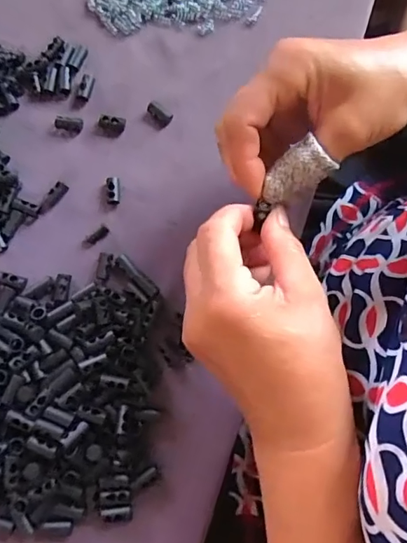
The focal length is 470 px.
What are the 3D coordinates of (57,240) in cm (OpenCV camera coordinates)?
(-10.1, -2.2, 32.6)

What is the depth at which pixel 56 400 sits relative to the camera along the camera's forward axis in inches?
11.65

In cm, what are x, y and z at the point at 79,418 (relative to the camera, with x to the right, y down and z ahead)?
(-7.6, 9.0, 29.4)

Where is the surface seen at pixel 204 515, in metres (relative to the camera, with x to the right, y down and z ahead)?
(0.001, 0.154, 0.302)

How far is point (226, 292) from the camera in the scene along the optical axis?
212 mm

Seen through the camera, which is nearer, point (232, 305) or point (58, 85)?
point (232, 305)

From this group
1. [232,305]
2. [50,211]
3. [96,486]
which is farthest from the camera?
[50,211]

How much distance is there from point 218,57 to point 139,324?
0.21 meters

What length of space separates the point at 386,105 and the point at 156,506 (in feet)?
0.88

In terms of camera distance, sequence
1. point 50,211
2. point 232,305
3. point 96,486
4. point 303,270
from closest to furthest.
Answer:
1. point 232,305
2. point 303,270
3. point 96,486
4. point 50,211

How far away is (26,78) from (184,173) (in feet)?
0.45

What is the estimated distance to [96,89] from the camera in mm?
337

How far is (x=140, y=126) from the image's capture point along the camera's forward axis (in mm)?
338

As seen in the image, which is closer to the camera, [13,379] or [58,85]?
[13,379]

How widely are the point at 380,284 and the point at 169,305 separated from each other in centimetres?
13.6

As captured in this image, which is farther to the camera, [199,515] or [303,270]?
[199,515]

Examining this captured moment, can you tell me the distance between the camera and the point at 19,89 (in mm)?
340

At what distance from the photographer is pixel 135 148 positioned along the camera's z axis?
0.34 meters

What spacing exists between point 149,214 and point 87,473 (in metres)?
0.17

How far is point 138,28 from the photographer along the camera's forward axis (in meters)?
0.35

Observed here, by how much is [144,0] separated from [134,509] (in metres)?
0.36

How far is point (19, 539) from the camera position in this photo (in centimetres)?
29.6

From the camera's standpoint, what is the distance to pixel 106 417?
299 millimetres
